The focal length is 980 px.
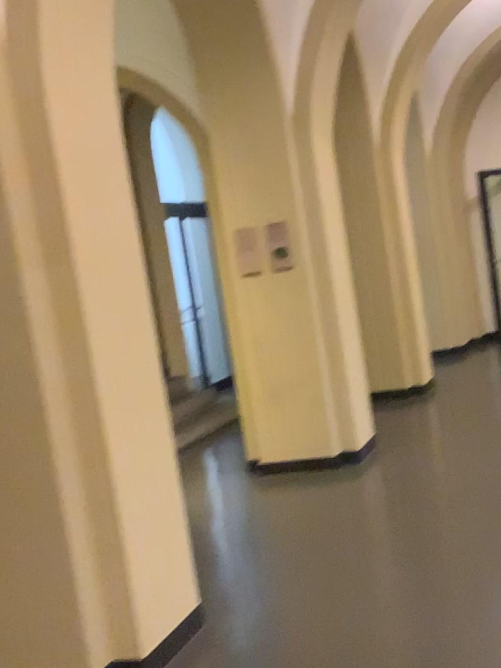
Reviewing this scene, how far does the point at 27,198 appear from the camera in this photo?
3.47 metres

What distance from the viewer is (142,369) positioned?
370 centimetres

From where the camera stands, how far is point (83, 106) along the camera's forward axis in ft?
11.9

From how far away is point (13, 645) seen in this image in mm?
3651

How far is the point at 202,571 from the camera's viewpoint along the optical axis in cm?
454

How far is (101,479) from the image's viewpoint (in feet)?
11.7

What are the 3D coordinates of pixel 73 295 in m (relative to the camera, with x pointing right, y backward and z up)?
(-0.62, -3.52, 0.14)

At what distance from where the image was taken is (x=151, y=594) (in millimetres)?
3746

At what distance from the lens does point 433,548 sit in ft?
14.7

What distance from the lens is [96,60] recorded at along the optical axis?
12.1ft
